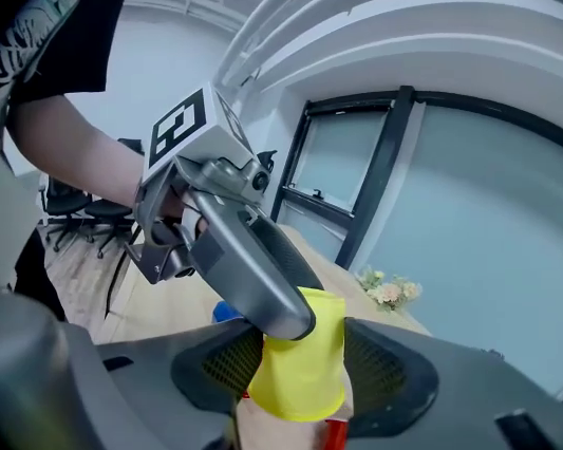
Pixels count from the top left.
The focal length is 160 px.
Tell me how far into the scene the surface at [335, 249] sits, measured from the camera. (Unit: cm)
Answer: About 105.6 cm from the camera.
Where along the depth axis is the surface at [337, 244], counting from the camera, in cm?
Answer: Its depth is about 104.1 cm.
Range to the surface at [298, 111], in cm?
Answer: It's roughly 132.5 cm from the lens.
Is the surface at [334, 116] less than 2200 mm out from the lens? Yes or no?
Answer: Yes.
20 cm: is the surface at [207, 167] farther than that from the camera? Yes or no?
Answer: No.
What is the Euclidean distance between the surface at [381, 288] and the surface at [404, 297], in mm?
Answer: My estimate is 76 mm.
